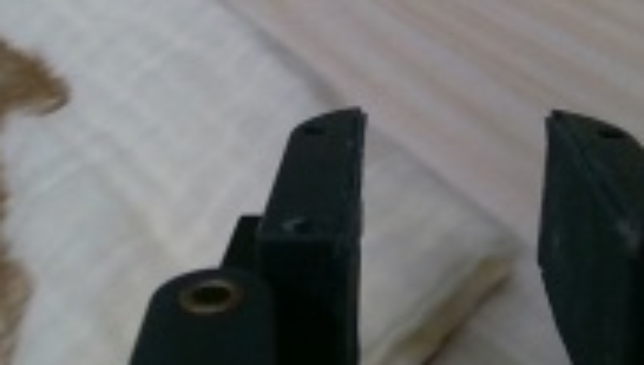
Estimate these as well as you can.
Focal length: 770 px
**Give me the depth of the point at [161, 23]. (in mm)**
179

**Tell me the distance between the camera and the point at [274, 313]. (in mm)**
69

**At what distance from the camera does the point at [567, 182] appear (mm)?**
88

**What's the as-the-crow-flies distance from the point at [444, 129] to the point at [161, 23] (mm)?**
71

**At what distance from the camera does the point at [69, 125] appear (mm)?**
169

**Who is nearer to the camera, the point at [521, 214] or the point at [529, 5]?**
point at [521, 214]

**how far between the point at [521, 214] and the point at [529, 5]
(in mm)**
52

